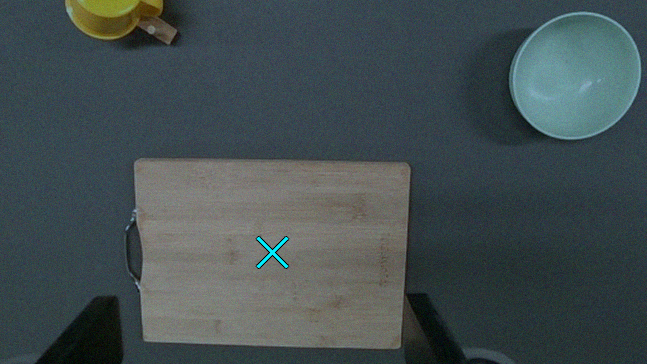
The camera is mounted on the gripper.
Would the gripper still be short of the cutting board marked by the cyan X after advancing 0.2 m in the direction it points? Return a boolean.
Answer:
True
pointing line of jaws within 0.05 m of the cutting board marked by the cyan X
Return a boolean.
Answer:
False
